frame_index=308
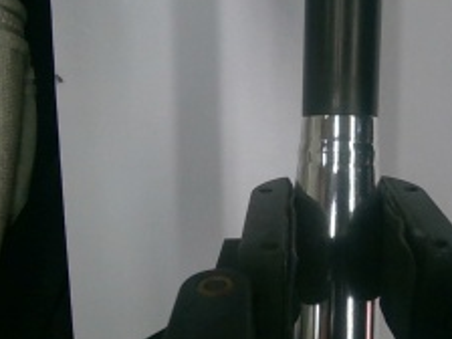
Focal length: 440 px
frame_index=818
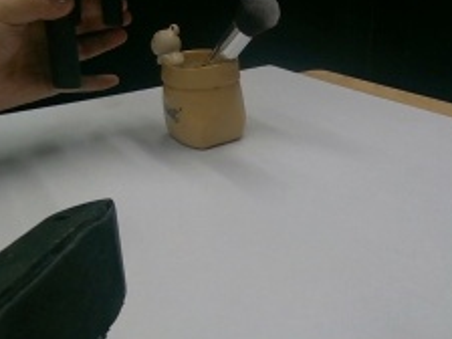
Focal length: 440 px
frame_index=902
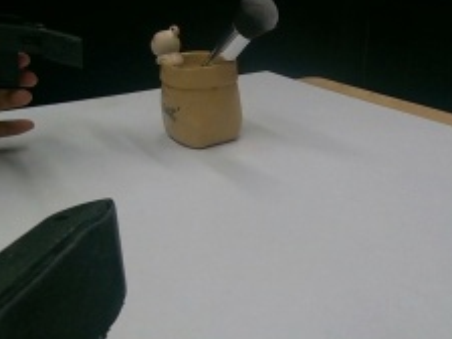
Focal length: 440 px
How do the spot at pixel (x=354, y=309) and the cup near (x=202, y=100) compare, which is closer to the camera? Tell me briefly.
Should be the spot at pixel (x=354, y=309).
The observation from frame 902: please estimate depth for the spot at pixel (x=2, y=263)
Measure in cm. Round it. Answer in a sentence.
It's roughly 7 cm from the lens.
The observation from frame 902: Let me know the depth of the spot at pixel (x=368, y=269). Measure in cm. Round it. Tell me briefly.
Roughly 24 cm from the viewpoint.
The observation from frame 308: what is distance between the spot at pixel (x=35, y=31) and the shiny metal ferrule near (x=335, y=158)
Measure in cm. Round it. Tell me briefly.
Somewhere around 22 cm.
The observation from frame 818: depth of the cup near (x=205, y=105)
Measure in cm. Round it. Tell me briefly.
40 cm, roughly.
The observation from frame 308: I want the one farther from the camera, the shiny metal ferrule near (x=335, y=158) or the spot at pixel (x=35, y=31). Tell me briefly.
Probably the spot at pixel (x=35, y=31).
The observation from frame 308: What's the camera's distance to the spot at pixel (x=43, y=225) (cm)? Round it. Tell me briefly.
Looks like 26 cm.
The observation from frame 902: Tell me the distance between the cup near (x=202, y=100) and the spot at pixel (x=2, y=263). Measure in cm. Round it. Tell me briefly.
approx 35 cm
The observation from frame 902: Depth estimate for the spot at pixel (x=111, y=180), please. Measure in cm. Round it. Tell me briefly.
Approximately 37 cm.
